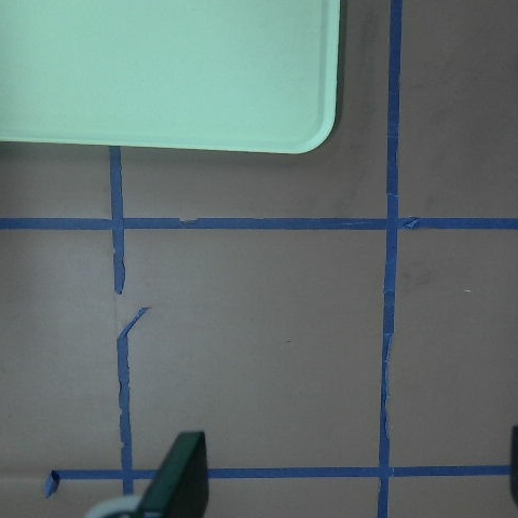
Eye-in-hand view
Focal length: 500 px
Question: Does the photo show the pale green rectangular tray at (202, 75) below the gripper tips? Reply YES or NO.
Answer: NO.

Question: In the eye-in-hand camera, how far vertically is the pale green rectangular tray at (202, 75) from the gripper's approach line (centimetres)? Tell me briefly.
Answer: Move 18.7 centimeters up.

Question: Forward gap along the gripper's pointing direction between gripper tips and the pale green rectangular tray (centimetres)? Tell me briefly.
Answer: It's 28.7 centimeters.

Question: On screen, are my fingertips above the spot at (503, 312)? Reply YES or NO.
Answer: NO.

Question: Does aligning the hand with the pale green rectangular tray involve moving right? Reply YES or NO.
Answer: NO.

